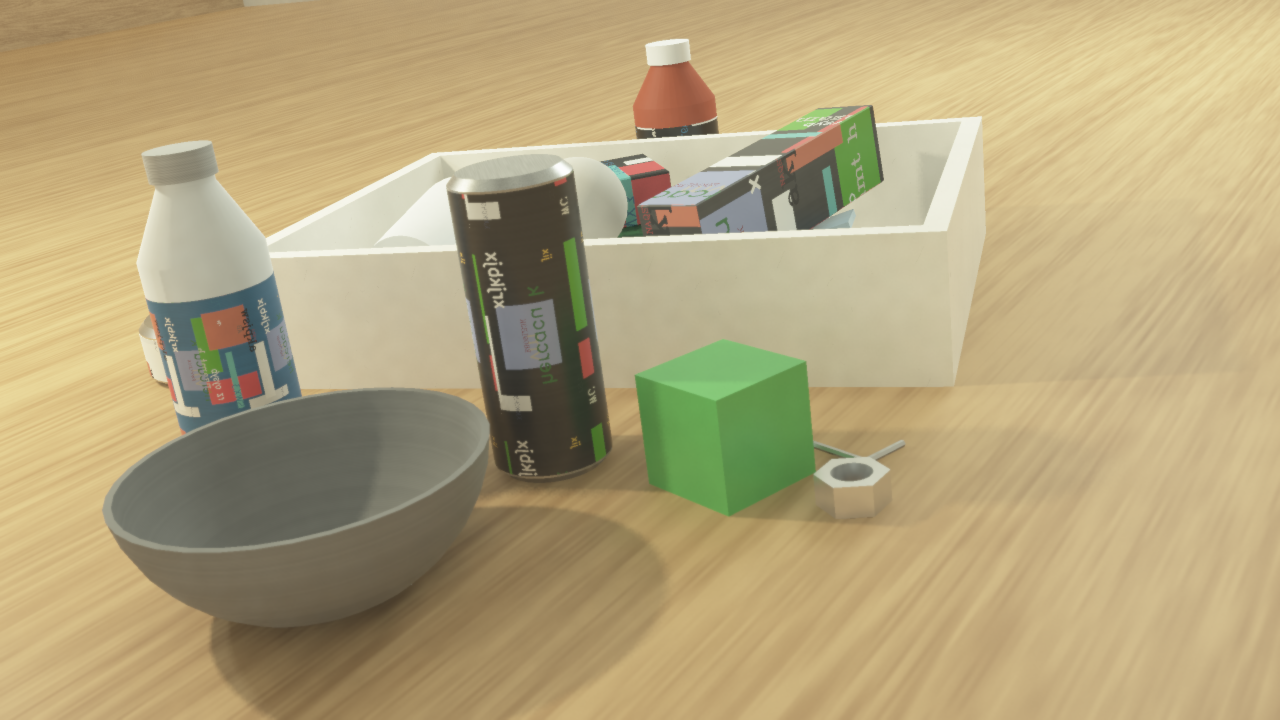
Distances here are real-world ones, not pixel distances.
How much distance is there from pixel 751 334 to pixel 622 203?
147 millimetres

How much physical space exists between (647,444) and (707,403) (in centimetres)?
5.0

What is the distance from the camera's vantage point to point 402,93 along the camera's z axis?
72.93 inches

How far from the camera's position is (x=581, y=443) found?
560 mm

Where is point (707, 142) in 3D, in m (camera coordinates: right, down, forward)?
(0.044, -0.143, 0.861)

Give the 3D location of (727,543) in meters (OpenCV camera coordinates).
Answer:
(0.033, 0.069, 0.495)

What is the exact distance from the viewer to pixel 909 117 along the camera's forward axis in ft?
4.037

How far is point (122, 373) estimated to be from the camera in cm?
78.7

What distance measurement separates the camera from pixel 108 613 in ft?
1.652

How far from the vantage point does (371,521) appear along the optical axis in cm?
43.0

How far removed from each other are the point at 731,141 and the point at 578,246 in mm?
338

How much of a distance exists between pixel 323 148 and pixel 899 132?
33.38 inches

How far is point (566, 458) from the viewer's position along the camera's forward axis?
22.01 inches

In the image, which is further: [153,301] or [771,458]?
[153,301]

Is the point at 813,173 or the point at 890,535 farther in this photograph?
the point at 813,173

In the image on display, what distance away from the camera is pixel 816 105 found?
1.352 metres

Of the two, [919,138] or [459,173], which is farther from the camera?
[919,138]

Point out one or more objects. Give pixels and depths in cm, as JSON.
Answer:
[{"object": "bottle", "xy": [210, 293], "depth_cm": 56.9}, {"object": "nut", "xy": [853, 487], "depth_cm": 49.6}]
